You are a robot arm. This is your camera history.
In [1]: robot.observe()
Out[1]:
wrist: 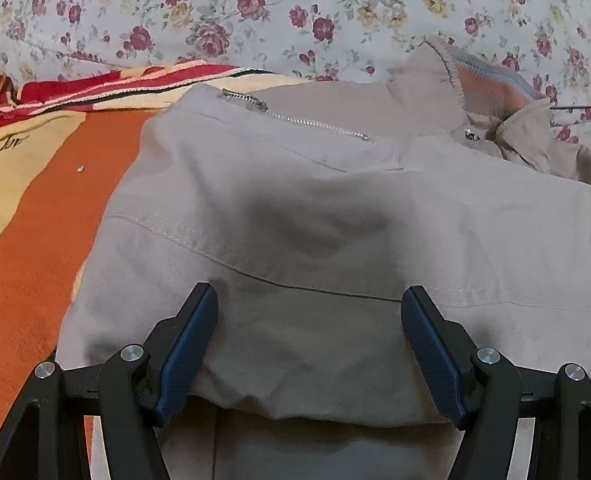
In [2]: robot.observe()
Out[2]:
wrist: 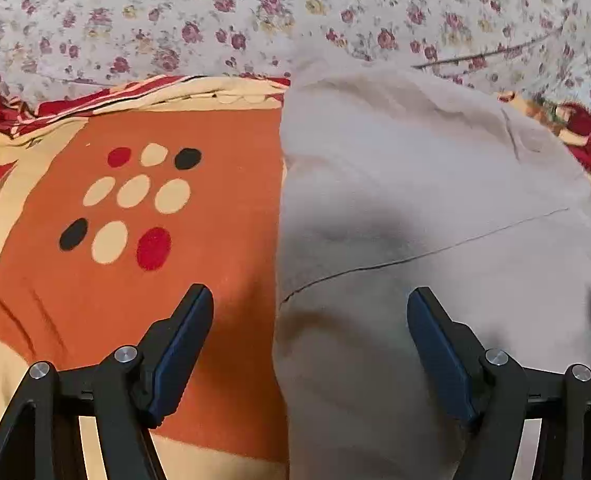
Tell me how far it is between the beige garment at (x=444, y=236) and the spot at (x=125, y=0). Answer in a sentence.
The straight-line distance between the beige garment at (x=444, y=236) and the spot at (x=125, y=0) is 19.2 in.

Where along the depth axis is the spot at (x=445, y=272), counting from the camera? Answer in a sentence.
The image puts the spot at (x=445, y=272) at a depth of 5.2 in.

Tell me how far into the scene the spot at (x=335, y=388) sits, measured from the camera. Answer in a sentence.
The camera sees the spot at (x=335, y=388) at a depth of 4.5 in.

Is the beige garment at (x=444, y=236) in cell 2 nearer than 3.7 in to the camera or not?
no

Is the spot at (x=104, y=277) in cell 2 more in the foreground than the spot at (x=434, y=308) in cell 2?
no

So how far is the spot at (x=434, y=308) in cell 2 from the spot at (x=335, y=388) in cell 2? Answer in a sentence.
Going straight from the spot at (x=434, y=308) in cell 2 to the spot at (x=335, y=388) in cell 2 covers 1.9 in.

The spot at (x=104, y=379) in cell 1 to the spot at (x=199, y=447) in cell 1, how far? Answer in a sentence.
In the real scene, the spot at (x=104, y=379) in cell 1 and the spot at (x=199, y=447) in cell 1 are separated by 2.1 in, point to point.

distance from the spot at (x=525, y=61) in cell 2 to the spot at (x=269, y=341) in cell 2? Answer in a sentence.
The spot at (x=269, y=341) in cell 2 lies at a distance from the spot at (x=525, y=61) in cell 2 of about 21.2 in.

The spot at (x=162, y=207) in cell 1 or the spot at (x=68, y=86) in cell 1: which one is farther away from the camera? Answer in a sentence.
From the camera's viewpoint, the farther of the spot at (x=162, y=207) in cell 1 and the spot at (x=68, y=86) in cell 1 is the spot at (x=68, y=86) in cell 1.

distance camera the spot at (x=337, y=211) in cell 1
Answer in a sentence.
From the lens, the spot at (x=337, y=211) in cell 1 is about 5.9 in away.

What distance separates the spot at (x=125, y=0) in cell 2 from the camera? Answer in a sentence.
The distance from the camera to the spot at (x=125, y=0) in cell 2 is 12.5 in.

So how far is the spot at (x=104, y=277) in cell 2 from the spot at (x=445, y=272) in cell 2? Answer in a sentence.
The distance of the spot at (x=104, y=277) in cell 2 from the spot at (x=445, y=272) in cell 2 is about 8.2 in.

